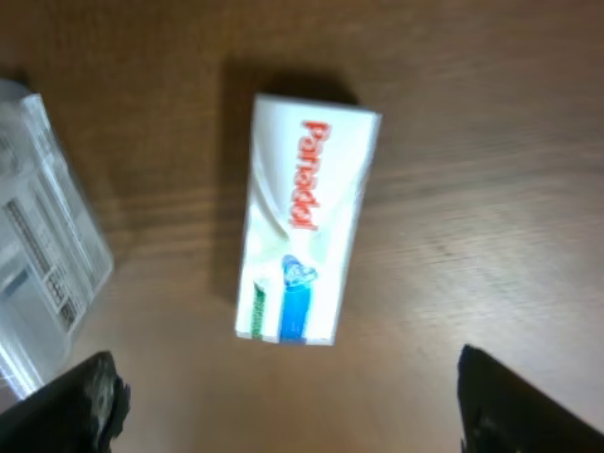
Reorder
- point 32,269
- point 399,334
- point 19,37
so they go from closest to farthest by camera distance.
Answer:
1. point 32,269
2. point 19,37
3. point 399,334

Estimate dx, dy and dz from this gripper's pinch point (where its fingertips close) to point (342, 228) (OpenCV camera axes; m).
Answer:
(0.026, -0.034, 0.099)

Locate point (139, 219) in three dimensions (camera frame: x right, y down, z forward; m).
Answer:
(-0.088, -0.004, 0.213)

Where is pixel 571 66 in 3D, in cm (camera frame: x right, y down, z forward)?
(12.4, -7.4, 19.5)

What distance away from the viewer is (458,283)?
23.9 centimetres

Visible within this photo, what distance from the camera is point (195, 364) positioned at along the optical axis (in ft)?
0.832

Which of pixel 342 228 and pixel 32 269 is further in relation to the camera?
pixel 342 228

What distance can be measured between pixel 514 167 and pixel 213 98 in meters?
0.154

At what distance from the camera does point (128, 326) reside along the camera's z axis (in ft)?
0.788

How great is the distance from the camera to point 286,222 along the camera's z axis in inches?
7.41

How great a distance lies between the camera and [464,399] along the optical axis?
0.085 m

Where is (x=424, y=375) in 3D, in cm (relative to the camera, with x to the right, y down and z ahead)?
(7.7, 9.5, 26.5)

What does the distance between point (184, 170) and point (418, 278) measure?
0.142m

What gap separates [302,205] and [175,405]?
6.88 inches

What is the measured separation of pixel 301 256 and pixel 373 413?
0.145m

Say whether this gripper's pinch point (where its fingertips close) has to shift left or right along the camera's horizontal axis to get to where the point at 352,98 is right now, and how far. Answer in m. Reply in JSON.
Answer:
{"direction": "right", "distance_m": 0.031}

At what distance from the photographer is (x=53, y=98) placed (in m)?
0.186

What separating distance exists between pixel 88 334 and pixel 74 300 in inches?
3.33

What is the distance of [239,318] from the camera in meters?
0.212

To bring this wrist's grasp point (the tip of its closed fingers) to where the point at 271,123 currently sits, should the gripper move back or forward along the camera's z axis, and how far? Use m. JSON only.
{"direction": "forward", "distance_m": 0.077}

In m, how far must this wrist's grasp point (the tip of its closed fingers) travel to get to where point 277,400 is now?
0.192

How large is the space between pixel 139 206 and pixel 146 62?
7.3 cm

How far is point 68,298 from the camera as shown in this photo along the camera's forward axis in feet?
0.547

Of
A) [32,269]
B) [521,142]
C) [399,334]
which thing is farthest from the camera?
[399,334]

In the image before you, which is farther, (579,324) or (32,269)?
(579,324)

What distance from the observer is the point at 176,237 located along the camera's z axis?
21.9 cm

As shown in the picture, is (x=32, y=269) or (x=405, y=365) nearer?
(x=32, y=269)
